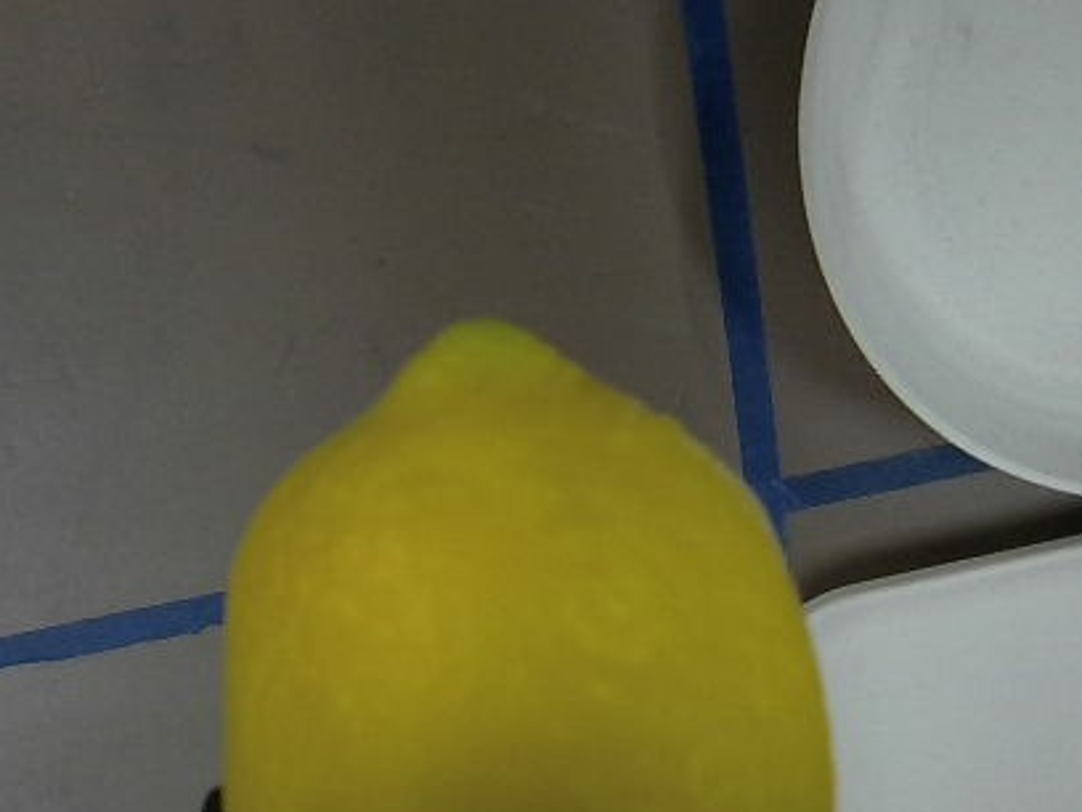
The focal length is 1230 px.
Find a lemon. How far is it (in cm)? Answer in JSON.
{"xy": [526, 781], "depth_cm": 11.2}
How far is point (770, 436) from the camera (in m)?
0.323
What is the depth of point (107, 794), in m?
0.341
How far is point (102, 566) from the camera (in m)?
0.322
